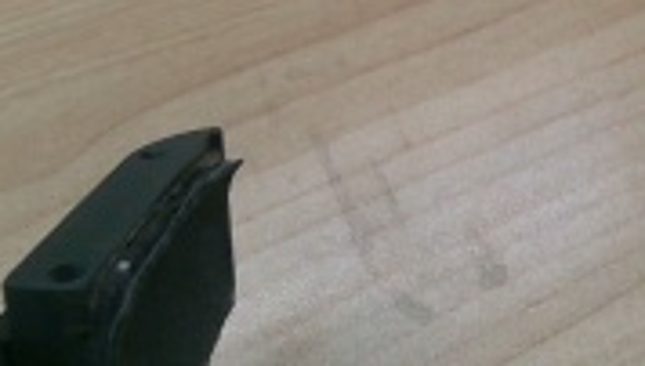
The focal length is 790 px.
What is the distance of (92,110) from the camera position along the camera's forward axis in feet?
0.53

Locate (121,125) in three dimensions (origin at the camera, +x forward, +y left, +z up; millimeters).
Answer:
(161, 39, 12)

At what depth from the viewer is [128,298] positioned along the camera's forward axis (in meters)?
0.07

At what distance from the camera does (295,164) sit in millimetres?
156

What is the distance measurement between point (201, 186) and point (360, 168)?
0.07m

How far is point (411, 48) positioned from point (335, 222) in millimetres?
42

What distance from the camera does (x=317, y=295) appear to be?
147mm

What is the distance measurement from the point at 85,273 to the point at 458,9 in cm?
11.9

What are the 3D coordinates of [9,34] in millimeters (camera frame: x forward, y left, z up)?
(169, 64, 31)

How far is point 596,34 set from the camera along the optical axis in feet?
0.54

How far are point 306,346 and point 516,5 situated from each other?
0.09 metres

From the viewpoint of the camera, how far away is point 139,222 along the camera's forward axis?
0.08m

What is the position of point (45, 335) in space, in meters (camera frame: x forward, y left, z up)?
(0.071, 0.023, -0.013)

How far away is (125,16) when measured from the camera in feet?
0.56

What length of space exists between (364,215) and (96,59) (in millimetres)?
65

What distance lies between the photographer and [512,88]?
0.16m

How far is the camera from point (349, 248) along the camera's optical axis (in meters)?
0.15

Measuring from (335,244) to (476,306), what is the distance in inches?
1.13
